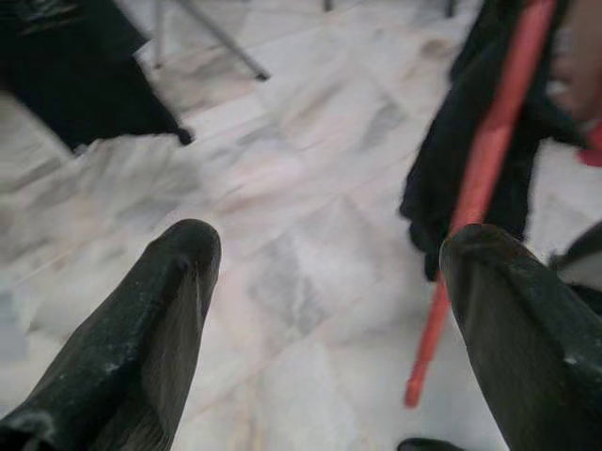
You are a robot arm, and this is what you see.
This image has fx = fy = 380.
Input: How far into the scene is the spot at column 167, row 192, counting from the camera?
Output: About 1061 millimetres.
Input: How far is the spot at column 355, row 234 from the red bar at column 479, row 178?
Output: About 632 millimetres.
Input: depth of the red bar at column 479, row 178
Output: About 280 millimetres.
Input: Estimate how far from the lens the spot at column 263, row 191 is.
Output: About 1003 millimetres.
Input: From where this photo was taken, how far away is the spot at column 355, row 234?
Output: About 909 millimetres.
